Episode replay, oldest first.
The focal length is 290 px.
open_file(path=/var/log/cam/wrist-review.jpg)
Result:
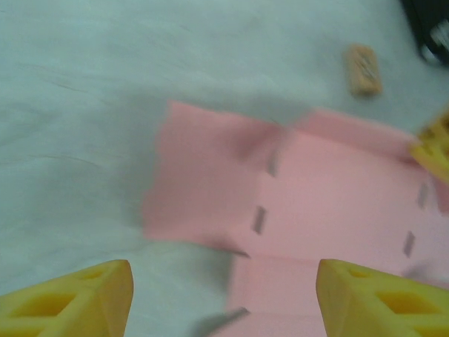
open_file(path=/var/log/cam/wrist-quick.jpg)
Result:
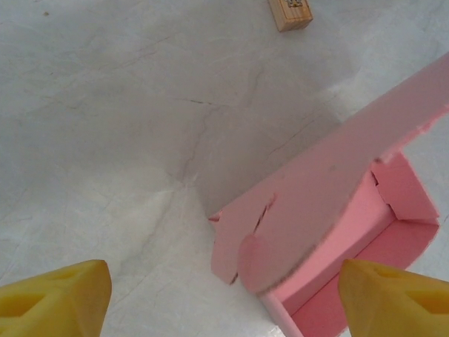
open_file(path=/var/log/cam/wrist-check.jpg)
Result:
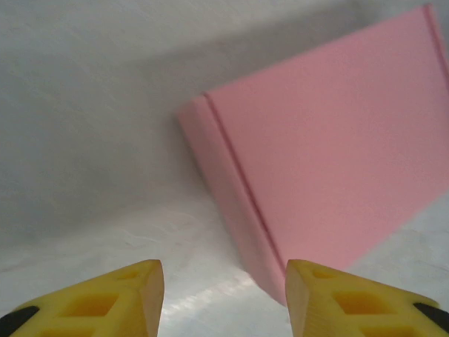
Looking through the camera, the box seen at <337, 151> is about 13.9 cm away.
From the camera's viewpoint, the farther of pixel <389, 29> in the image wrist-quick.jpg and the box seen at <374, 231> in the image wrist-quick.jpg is pixel <389, 29> in the image wrist-quick.jpg.
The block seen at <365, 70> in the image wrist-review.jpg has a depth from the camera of 32.0 cm.
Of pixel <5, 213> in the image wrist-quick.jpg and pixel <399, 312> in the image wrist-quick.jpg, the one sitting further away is pixel <5, 213> in the image wrist-quick.jpg.
